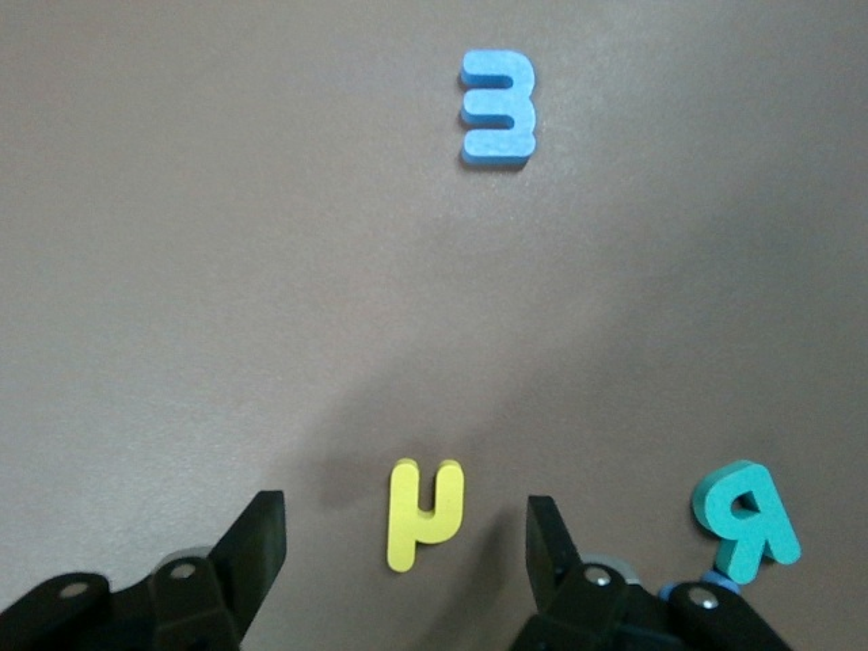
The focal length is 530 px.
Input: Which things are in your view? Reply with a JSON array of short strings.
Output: ["blue letter-shaped piece", "yellow letter-shaped piece", "teal letter-shaped piece", "black gripper fingers", "grey-brown surface"]
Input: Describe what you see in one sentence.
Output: Three colourful letter-shaped pieces, one blue, one yellow and one teal, lie on a plain grey-brown surface, with my black gripper fingers at the bottom of the view.
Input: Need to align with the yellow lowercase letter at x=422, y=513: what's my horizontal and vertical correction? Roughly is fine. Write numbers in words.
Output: Right: five millimetres, up: three millimetres
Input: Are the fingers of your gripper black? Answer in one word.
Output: Yes
